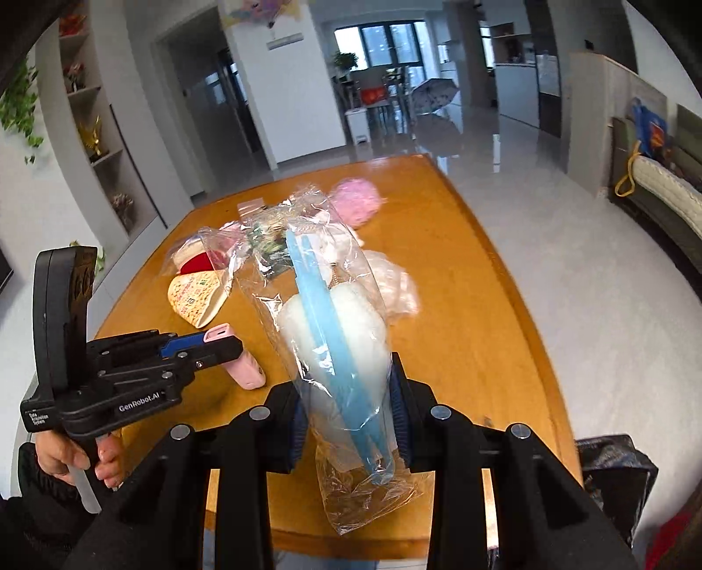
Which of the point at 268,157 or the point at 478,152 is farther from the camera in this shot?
the point at 268,157

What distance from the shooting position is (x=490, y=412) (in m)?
0.178

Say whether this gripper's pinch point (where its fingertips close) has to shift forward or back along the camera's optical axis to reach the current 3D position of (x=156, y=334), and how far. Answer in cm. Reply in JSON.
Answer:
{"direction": "forward", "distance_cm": 4.7}

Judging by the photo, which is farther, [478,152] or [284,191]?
[478,152]

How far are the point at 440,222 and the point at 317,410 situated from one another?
1.124ft

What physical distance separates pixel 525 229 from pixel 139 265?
201.3 centimetres

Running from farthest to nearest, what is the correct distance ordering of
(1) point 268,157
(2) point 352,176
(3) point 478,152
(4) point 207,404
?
1. (1) point 268,157
2. (3) point 478,152
3. (2) point 352,176
4. (4) point 207,404

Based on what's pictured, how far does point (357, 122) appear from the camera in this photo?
7.702 ft

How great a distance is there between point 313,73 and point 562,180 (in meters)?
2.240

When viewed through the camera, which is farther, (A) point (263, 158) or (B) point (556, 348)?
(A) point (263, 158)

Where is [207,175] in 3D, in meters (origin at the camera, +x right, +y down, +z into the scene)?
(-1.617, -1.348, 2.497)

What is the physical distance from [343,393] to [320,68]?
271.7 cm

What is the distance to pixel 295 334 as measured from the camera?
9.9 cm

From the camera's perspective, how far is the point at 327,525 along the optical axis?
14.1 cm

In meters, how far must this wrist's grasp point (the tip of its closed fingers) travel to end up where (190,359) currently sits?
0.107

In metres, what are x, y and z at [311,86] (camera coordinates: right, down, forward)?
(-0.372, -1.938, 1.926)

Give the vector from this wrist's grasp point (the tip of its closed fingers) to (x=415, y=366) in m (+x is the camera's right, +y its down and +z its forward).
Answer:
(0.055, 0.025, 0.095)

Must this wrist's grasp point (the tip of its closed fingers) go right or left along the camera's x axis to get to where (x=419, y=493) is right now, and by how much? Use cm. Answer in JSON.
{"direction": "right", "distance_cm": 4.6}

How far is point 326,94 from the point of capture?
2.008 metres

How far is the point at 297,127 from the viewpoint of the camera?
2.241 metres

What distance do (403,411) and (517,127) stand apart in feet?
12.561

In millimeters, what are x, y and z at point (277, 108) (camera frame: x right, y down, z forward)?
(-706, -1788, 2052)

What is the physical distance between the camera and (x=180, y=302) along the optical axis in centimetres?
32.3

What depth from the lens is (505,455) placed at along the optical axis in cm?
6.0

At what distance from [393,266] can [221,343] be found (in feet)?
0.553

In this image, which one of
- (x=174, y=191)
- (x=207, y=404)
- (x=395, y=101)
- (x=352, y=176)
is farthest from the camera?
(x=395, y=101)

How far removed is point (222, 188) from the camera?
258.6 cm
